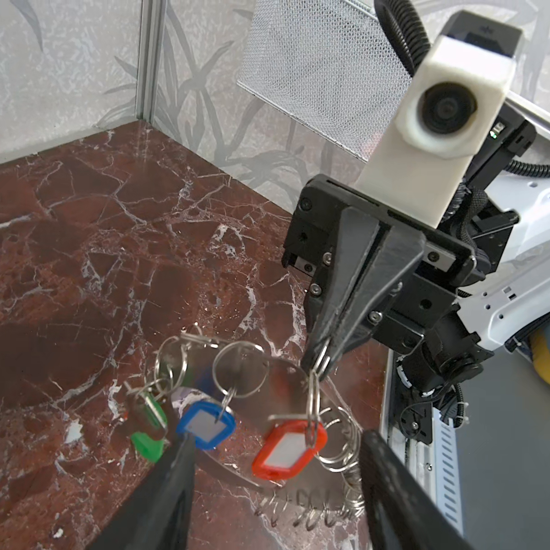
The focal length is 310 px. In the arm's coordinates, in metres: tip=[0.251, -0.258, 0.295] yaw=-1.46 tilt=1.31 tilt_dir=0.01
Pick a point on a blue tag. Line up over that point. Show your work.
Blue tag: at (208, 440)
Spot straight below the gripper: below the image
Gap right in the image ~ -0.015 m
Gap up in the image ~ 0.017 m
Image right, in the arm's axes = (cos(yaw), sin(yaw)) = (cos(-1.46), sin(-1.46)) = (0.111, -0.994)
Image up, in the arm's axes = (-sin(yaw), cos(yaw)) = (0.994, 0.111)
Move = gap right * image right + gap up * image up = -0.015 * (0.111, -0.994) + 0.017 * (0.994, 0.111) = (0.015, 0.017) m
New position = tip + move = (0.251, -0.258) + (0.015, 0.017) = (0.266, -0.241) m
Distance to move = sqrt(0.015**2 + 0.017**2) = 0.023 m
Lined up to begin with (within 0.02 m)? 0.023 >= 0.02, so no
